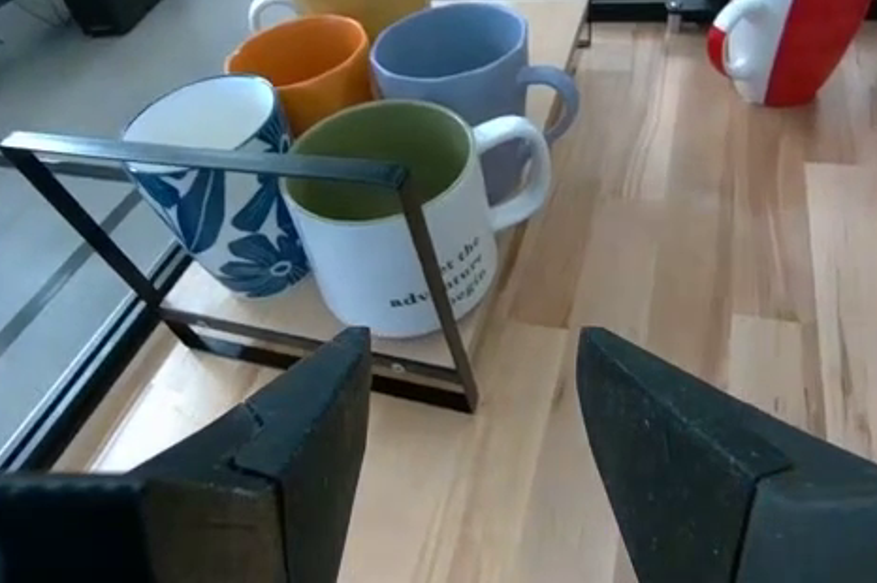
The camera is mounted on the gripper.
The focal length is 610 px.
Input: What 3D move, in the hand's own frame, puts the fingertips on the orange mug at 307,55? Use cm.
Output: 8.7 centimetres left, 4.0 centimetres up and 30.7 centimetres forward
Input: If I wanted my jaws lined up with the blue-patterned white mug at 221,207, how far would I slide sideways? Use cm.
Output: 10.9 centimetres left
Input: What vertical jog, in the gripper's own frame, puts the fingertips in line with the blue-grey mug at 450,55? Use cm.
Output: 4.0 centimetres up
